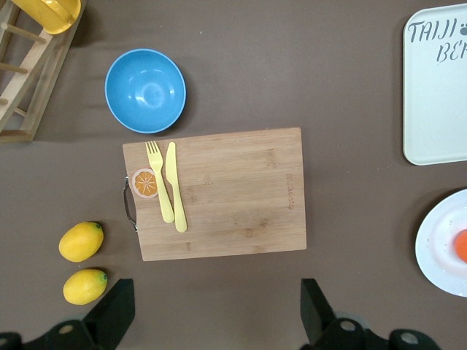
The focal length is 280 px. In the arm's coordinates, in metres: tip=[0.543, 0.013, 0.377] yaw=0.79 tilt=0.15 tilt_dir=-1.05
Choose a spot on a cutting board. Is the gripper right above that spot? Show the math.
Cutting board: at (241, 179)
Going straight down, the gripper lands at: (238, 165)
Gap right in the picture ≈ 0.006 m
Gap up in the picture ≈ -0.025 m
Picture right, in the arm's axes = (cos(yaw), sin(yaw)) = (cos(0.79), sin(0.79)) = (0.704, 0.710)
Picture up, in the arm's axes = (-sin(yaw), cos(yaw)) = (-0.710, 0.704)
Move = gap right * picture right + gap up * picture up = 0.006 * (0.704, 0.710) + (-0.025) * (-0.710, 0.704) = (0.022, -0.013) m
Target = tip + move = (0.543, 0.013) + (0.022, -0.013) = (0.565, 0.000) m
Length of the move = sqrt(0.022^2 + (-0.013)^2) = 0.026 m
Lined up (within 0.02 m)? 0.026 >= 0.02, so no
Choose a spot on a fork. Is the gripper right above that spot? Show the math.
Fork: at (155, 156)
Going straight down, the gripper lands at: (238, 165)
Gap right in the picture ≈ -0.153 m
Gap up in the picture ≈ 0.021 m
Picture right, in the arm's axes = (cos(yaw), sin(yaw)) = (cos(0.79), sin(0.79)) = (0.704, 0.710)
Picture up, in the arm's axes = (-sin(yaw), cos(yaw)) = (-0.710, 0.704)
Move = gap right * picture right + gap up * picture up = -0.153 * (0.704, 0.710) + 0.021 * (-0.710, 0.704) = (-0.123, -0.094) m
Target = tip + move = (0.543, 0.013) + (-0.123, -0.094) = (0.420, -0.081) m
Length of the move = sqrt((-0.123)^2 + (-0.094)^2) = 0.155 m
Lined up (within 0.02 m)? 0.155 >= 0.02, so no
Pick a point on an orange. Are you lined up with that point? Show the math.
Orange: at (143, 181)
Going straight down, the gripper lands at: (238, 165)
Gap right in the picture ≈ -0.178 m
Gap up in the picture ≈ -0.027 m
Picture right, in the arm's axes = (cos(yaw), sin(yaw)) = (cos(0.79), sin(0.79)) = (0.704, 0.710)
Picture up, in the arm's axes = (-sin(yaw), cos(yaw)) = (-0.710, 0.704)
Move = gap right * picture right + gap up * picture up = -0.178 * (0.704, 0.710) + (-0.027) * (-0.710, 0.704) = (-0.106, -0.145) m
Target = tip + move = (0.543, 0.013) + (-0.106, -0.145) = (0.437, -0.132) m
Length of the move = sqrt((-0.106)^2 + (-0.145)^2) = 0.180 m
Lined up (within 0.02 m)? 0.180 >= 0.02, so no
